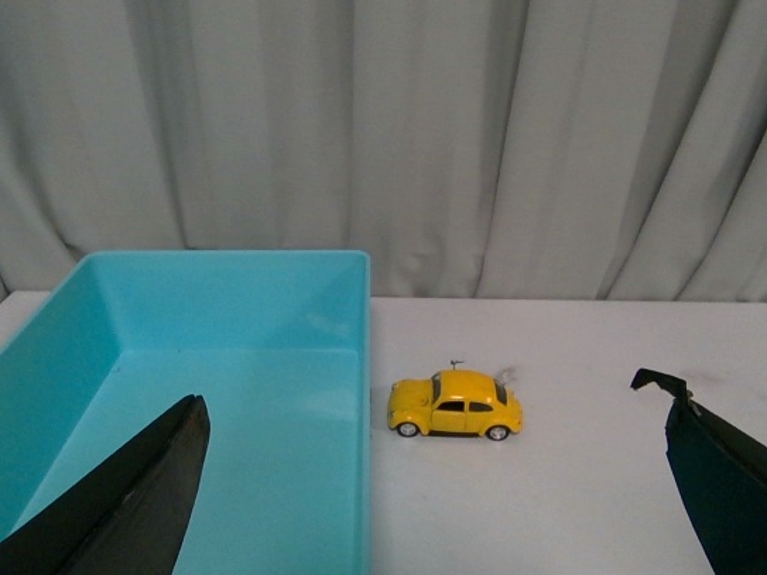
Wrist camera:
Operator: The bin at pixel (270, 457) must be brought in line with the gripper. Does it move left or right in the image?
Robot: right
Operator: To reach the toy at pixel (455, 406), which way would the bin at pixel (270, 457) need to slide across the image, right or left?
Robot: right
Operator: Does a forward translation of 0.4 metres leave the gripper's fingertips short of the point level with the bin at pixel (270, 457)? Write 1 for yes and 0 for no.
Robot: 0
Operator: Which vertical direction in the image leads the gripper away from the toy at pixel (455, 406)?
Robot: up
